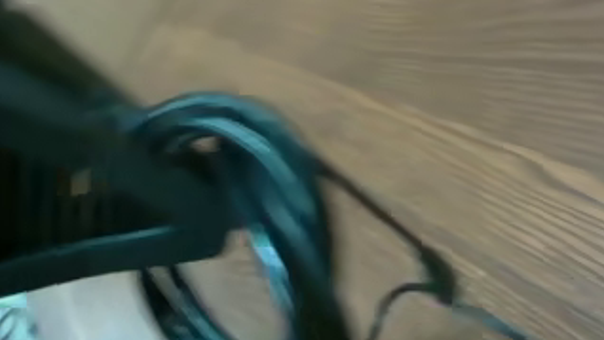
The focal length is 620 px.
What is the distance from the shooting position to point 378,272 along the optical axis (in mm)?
447

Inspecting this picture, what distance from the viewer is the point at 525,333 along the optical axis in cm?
36.2

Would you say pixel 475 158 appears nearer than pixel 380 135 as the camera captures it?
Yes

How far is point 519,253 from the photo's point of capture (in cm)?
38.8

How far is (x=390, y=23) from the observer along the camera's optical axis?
0.577 m

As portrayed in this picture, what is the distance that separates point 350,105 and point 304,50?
11.7 centimetres

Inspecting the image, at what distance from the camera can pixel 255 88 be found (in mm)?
674

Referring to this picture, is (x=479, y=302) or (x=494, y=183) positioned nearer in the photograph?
(x=479, y=302)

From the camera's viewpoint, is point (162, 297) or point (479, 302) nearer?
point (162, 297)

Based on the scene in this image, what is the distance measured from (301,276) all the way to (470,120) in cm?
37.2

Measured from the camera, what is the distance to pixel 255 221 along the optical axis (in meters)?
0.122

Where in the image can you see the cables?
(287,270)

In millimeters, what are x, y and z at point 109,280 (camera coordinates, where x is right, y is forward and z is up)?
(-219, 677, -125)

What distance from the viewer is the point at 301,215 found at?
4.57 inches

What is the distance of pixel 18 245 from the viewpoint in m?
0.140

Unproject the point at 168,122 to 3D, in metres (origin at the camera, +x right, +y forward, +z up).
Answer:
(-0.030, 0.134, 0.010)

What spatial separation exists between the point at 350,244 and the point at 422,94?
0.441 feet

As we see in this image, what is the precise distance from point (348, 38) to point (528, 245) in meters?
0.294
